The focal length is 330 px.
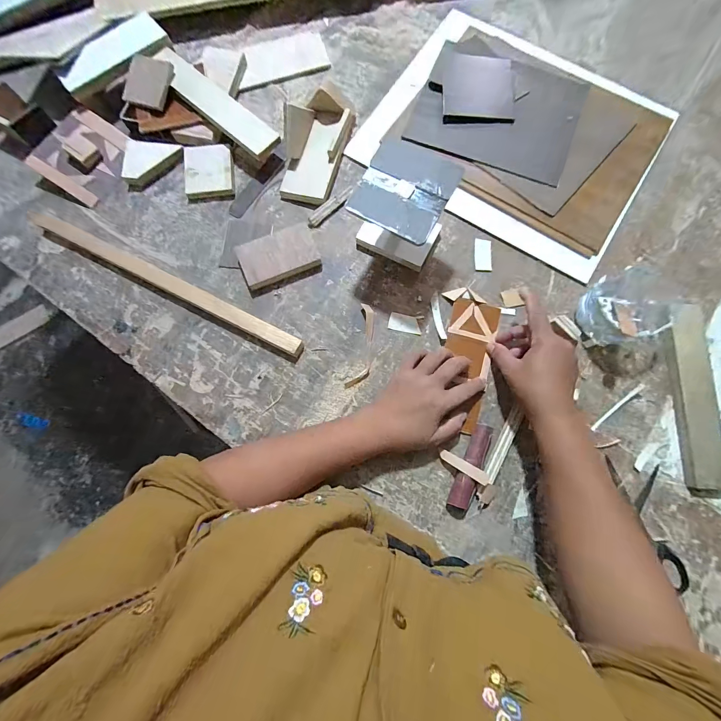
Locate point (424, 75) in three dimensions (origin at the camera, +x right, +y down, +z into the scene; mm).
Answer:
(101, -452, 518)

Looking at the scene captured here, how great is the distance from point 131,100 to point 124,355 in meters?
0.378

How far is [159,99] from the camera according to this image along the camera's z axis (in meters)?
0.475

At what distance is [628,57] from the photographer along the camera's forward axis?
53.3cm

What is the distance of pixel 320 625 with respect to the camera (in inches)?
6.74

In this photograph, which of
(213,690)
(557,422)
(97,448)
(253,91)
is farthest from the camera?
(97,448)

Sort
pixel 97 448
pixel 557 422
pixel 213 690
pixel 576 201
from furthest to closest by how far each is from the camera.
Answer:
pixel 97 448 → pixel 576 201 → pixel 557 422 → pixel 213 690

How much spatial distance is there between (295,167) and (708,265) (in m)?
0.601

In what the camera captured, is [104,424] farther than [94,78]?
Yes

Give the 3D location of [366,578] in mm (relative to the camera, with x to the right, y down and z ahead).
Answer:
(4, 141, 211)

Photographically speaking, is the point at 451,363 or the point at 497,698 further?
the point at 451,363

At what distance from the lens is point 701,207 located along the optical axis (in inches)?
18.72

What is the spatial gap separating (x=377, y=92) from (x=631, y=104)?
38.6 centimetres

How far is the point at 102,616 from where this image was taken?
0.153 m

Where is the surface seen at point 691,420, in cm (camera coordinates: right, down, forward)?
(40.0, 7.2, 39.5)

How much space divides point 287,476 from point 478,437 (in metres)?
0.226

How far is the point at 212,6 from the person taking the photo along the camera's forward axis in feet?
1.737

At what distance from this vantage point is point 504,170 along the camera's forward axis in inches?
18.96

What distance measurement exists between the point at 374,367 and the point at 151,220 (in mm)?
390

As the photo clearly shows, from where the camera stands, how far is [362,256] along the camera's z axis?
46.4cm

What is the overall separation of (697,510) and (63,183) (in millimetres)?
939

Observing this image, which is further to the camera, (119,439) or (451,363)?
(119,439)

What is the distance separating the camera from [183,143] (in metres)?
0.488
